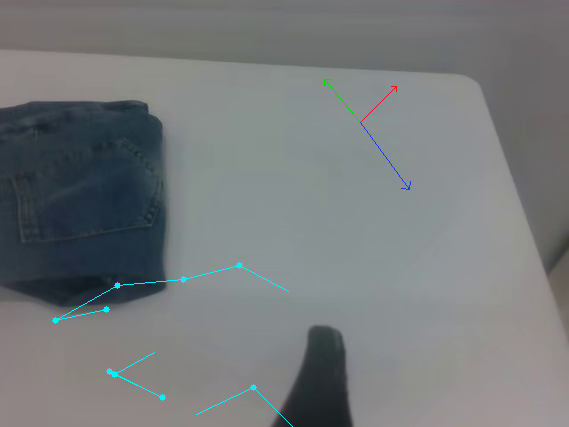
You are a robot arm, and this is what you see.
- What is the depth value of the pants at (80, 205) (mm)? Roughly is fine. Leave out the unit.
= 483
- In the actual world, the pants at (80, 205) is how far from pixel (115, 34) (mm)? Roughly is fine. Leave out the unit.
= 372
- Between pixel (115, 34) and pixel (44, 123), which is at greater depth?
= pixel (115, 34)
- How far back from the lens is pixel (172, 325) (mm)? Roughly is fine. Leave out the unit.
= 447
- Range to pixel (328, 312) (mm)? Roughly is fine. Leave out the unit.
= 473
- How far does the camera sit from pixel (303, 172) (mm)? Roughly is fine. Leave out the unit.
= 584
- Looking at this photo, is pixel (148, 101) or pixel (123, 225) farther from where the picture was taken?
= pixel (148, 101)
